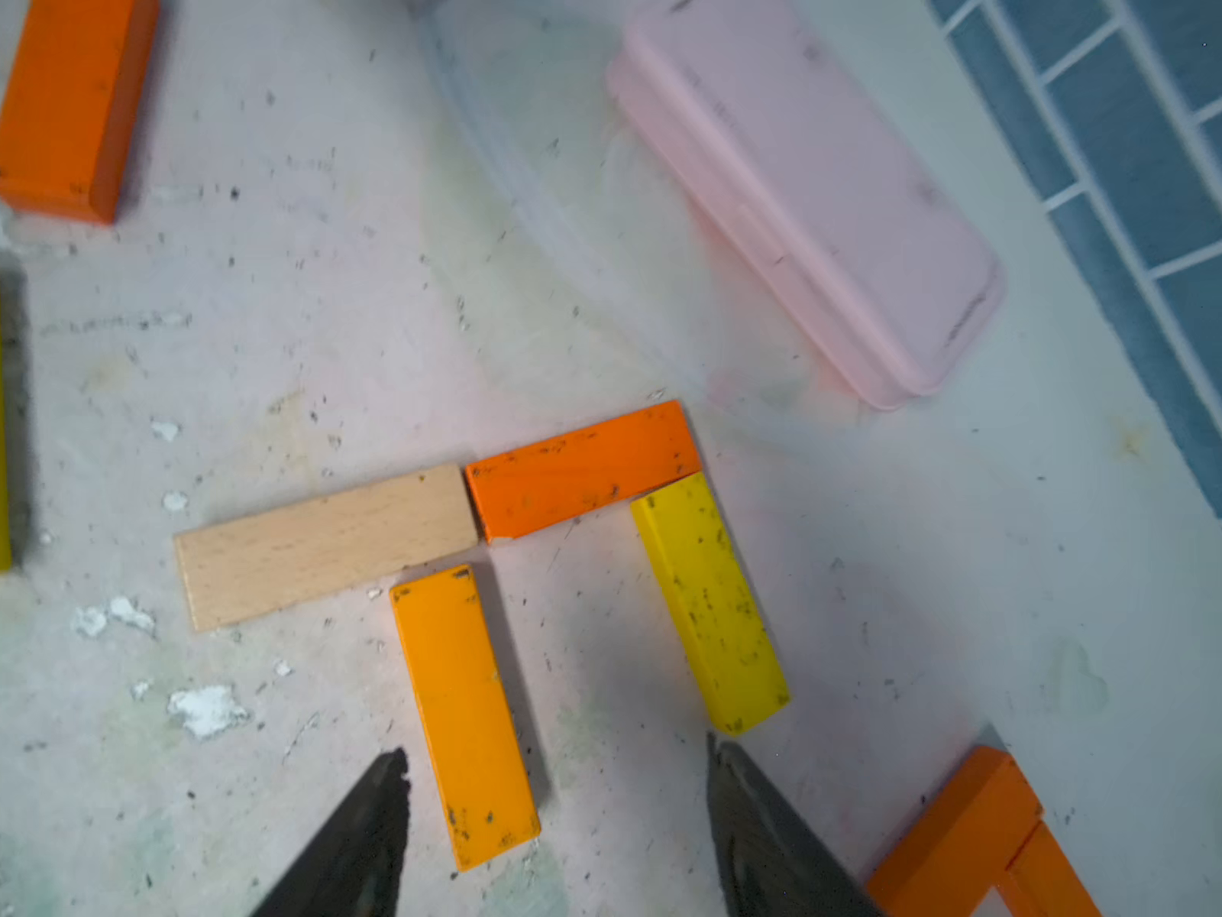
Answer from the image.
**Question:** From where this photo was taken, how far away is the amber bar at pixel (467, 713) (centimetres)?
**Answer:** 17.1 centimetres

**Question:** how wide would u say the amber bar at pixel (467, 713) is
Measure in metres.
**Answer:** 0.028 metres

